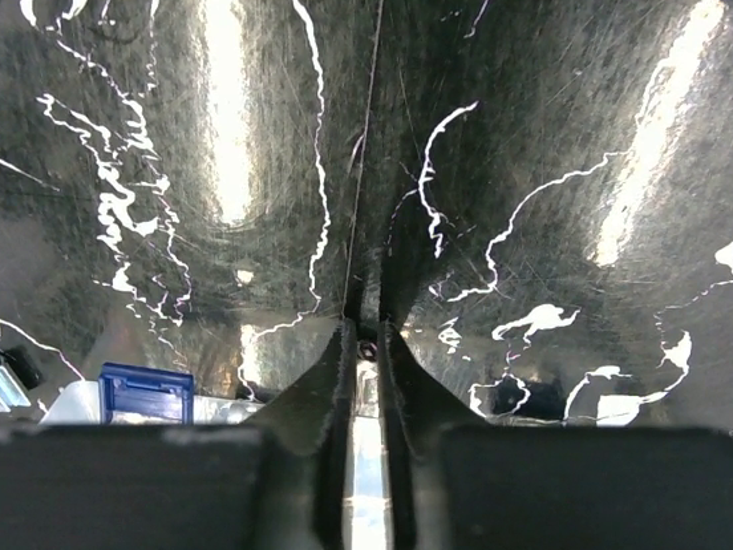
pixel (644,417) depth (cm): 16.4
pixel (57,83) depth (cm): 11.4
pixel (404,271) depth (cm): 13.7
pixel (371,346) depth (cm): 15.4
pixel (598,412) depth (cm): 16.4
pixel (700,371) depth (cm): 15.0
